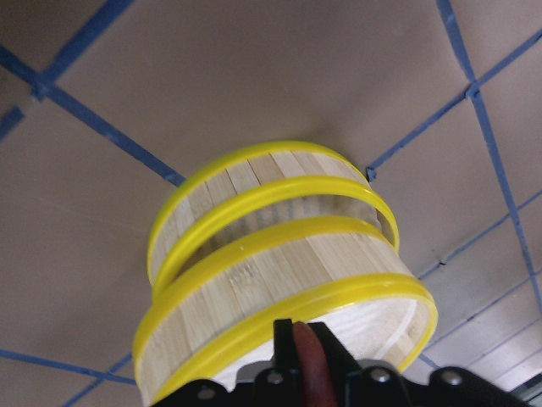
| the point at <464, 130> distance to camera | 38.4 cm. |
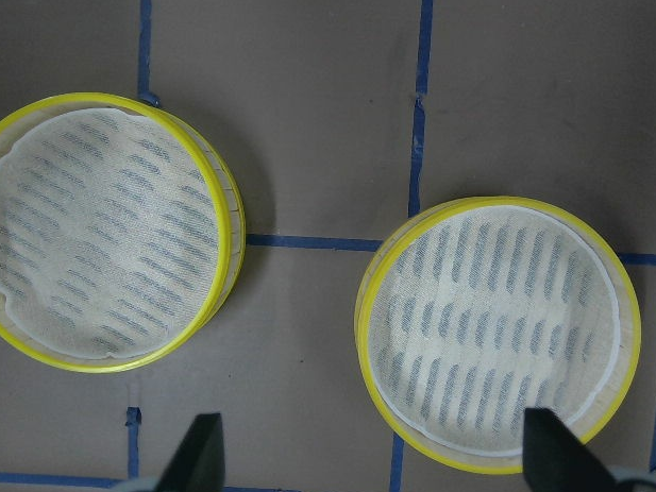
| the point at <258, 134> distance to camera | 43.4 cm. |
